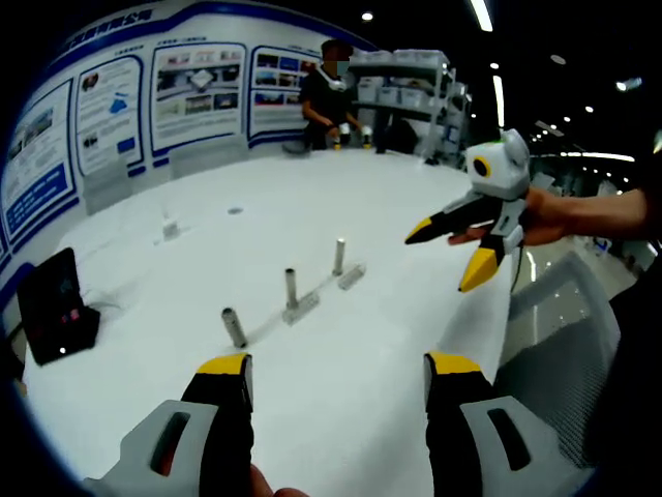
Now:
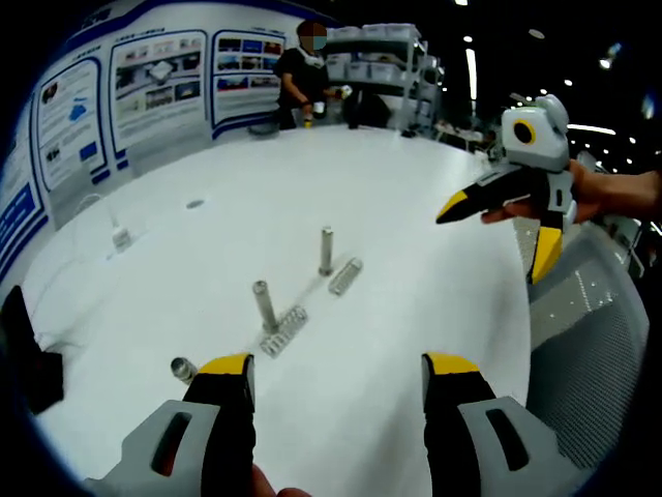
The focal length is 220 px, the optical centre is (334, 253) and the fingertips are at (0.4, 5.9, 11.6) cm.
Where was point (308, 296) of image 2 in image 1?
[321, 288]
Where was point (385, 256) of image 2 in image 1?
[388, 265]
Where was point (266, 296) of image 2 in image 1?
[292, 281]
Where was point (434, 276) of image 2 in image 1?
[423, 284]
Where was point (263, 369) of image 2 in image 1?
[282, 332]
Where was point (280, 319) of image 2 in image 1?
[300, 299]
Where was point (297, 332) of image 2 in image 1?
[311, 311]
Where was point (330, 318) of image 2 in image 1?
[338, 306]
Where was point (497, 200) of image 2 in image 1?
[460, 225]
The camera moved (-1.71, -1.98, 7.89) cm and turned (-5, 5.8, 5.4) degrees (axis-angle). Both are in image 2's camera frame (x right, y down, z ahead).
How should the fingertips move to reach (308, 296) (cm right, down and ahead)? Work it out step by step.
Match in image 1: (321, 288)
Lens distortion: small
Corrected for the turn = (321, 288) rotated by (5, -5.8, -5.4) degrees = (301, 271)
Shift in y = 271 - 296 = -25 px
Pixels from centre = 271 - 253 = 18 px
Depth = (focal length · move down - pixels from centre · move ahead) / shift = (220 · (-1.98) - 18 · 7.89) / (-25) = (-435.6 - 142.02) / (-25) = -577.62 / (-25) = 23.1 cm
Right of the camera = (x - centre x) · depth / focal length = (308 - 334) · 23.1 / 220 = -2.7 cm
Down from the camera = (y - centre y) · depth / focal length = (296 - 253) · 23.1 / 220 = 4.5 cm
From the fingertips = (right, down, depth) - fingertips = (-2.7, 4.5, 23.1) - (0.4, 5.9, 11.6) = (-3.1, -1.4, 11.5) cm
If I closed now, would that point be between the fingertips? no
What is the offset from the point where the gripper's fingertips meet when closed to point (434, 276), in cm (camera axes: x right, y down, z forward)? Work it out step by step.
Match in image 1: (423, 284)
Lens distortion: small
Corrected for the turn = (423, 284) rotated by (5, -5.8, -5.4) degrees = (399, 257)
Shift in x = 399 - 434 = -35 px
Pixels from centre = 399 - 334 = 65 px
Depth = (focal length · move right - pixels from centre · move ahead) / shift = (220 · (-1.71) - 65 · 7.89) / (-35) = (-376.2 - 512.85) / (-35) = -889.05 / (-35) = 25.4 cm
Right of the camera ≈ 12.5 cm
Down from the camera ≈ 2.9 cm
From the fingertips = (right, down, depth) - fingertips = (12.5, 2.9, 25.4) - (0.4, 5.9, 11.6) = (12.1, -3.0, 13.8) cm
If I closed now, would that point be between the fingertips? no
